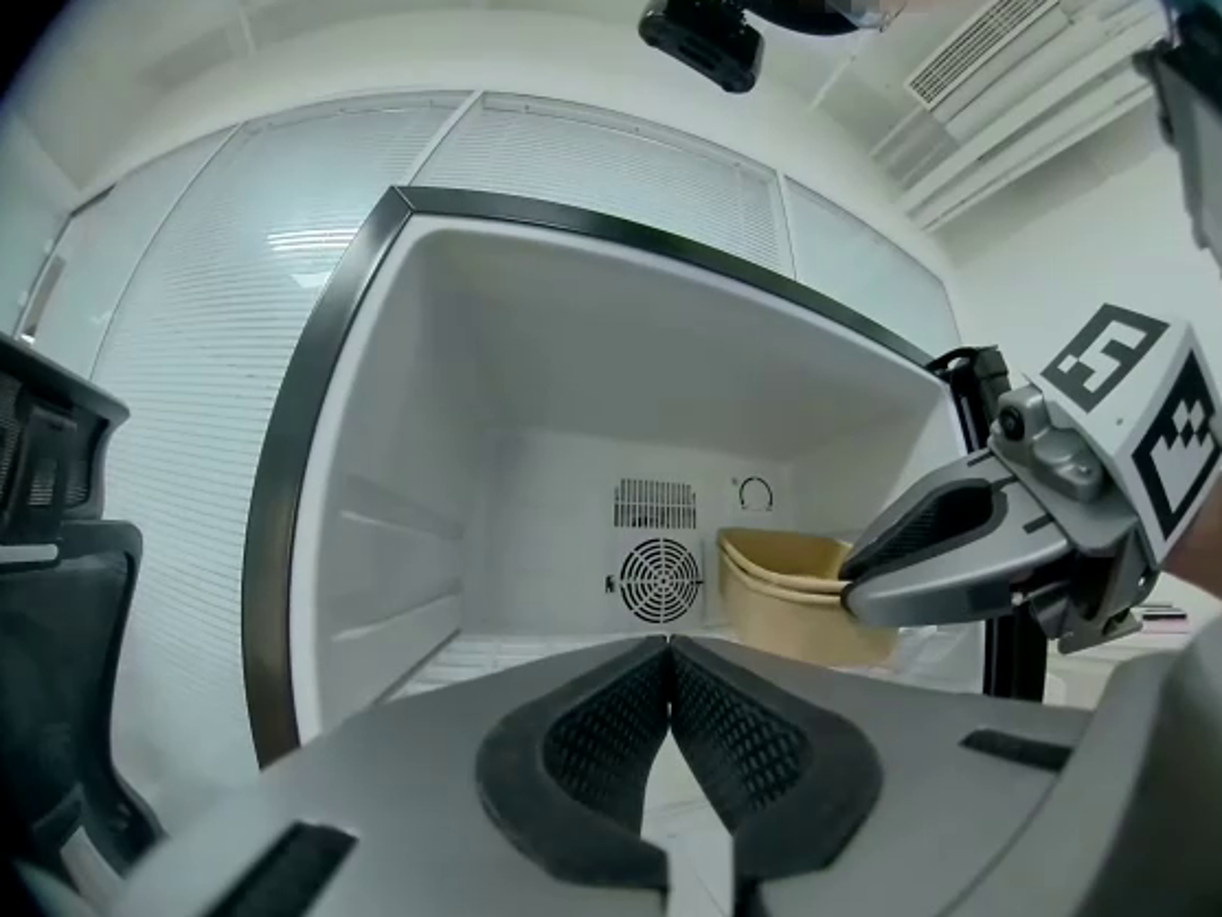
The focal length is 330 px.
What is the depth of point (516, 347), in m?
0.18
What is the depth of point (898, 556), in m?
0.16
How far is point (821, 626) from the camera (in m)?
0.16
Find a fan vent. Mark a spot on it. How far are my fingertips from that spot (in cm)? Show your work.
Where the fingertips would meet: pixel (682, 624), depth ≈ 11.0 cm
Fan vent: pixel (661, 578), depth ≈ 31.4 cm
Forward = object depth − fingertip depth = 31.4 − 11.0 = 20.4 cm
Right of the fingertips ≈ -0.7 cm
Down from the fingertips ≈ 5.0 cm
Total distance = √(forward² + right² + down²) = √(20.4² + (-0.7)² + 5.0²) = 21.0 cm
